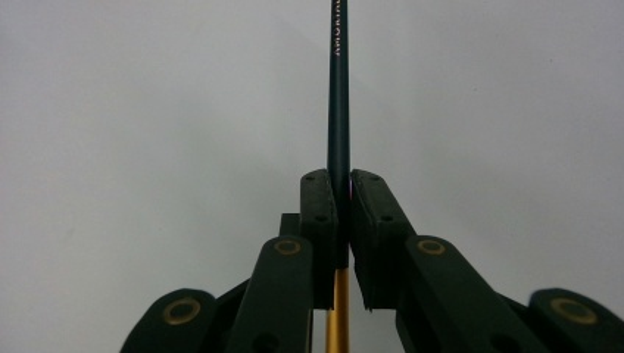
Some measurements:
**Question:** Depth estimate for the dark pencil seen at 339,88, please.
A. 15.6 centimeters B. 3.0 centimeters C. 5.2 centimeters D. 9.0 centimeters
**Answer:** D

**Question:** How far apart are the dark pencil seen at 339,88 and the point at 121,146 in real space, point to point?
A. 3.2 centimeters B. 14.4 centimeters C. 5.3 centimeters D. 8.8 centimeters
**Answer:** B

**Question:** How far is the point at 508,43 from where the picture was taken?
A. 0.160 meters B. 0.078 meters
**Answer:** A

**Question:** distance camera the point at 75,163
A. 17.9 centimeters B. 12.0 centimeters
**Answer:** A

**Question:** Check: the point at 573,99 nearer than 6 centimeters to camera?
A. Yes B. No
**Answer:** B

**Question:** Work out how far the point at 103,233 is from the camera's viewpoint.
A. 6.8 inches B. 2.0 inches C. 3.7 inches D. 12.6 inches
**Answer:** A

